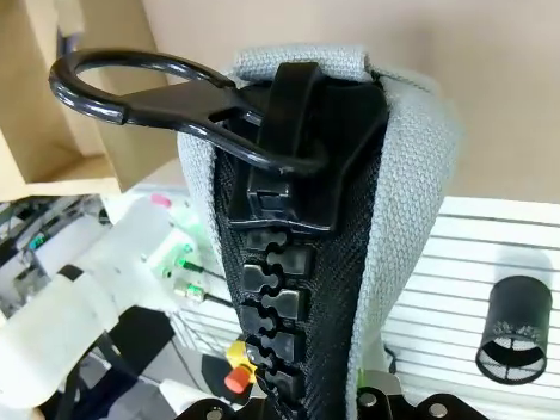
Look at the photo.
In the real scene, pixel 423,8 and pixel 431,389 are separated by 22.9 inches, point to point.
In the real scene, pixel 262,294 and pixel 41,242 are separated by 93.6 inches, point to point.
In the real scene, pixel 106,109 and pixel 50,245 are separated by 93.5 inches, point to point.
